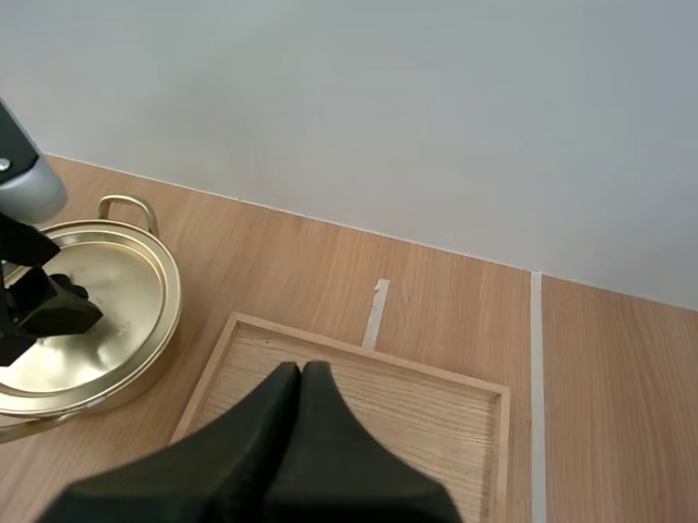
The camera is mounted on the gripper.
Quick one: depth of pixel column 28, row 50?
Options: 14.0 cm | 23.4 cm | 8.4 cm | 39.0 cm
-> 39.0 cm
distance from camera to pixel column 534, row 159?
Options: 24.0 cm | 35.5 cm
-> 35.5 cm
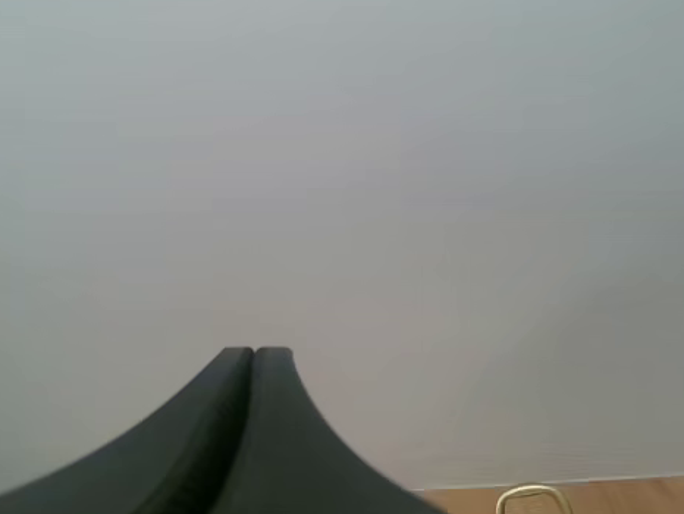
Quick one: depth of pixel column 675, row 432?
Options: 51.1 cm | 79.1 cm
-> 51.1 cm
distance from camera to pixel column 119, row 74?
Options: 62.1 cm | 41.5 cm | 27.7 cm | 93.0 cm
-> 41.5 cm
